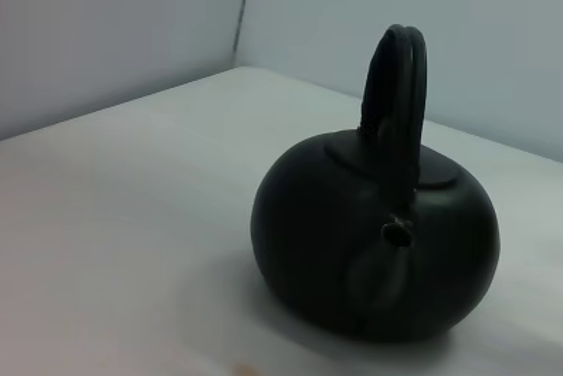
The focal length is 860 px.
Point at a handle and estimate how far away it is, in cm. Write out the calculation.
Position in the image: (394, 135)
Edge pixels: (385, 189), (400, 25)
Size in the image = √((400 − 385)² + (189 − 25)²) = 165 px
Real size ≈ 8.2 cm
Distance from the camera = focal length × real size / size in the image = 860 × 8.2 / 165 = 42.7 cm
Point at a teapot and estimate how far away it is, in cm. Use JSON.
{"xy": [376, 239], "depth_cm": 41.5}
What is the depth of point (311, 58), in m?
0.917
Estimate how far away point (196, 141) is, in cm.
68.4
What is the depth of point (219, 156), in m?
0.660
